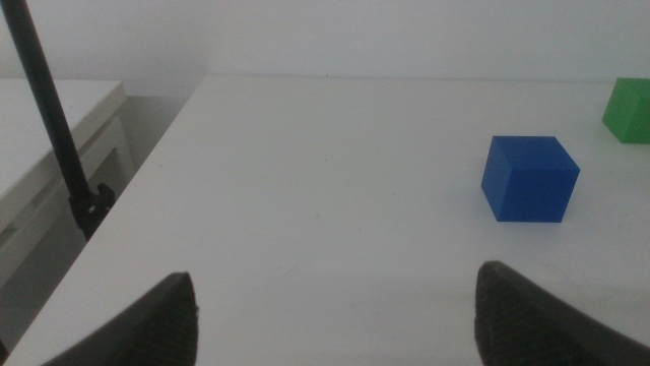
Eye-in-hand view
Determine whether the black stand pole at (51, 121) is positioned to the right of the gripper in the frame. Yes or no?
No
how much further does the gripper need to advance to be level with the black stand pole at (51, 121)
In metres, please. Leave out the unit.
0.310
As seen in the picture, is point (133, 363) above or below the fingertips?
Below
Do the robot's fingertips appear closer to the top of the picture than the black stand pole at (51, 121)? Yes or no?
No
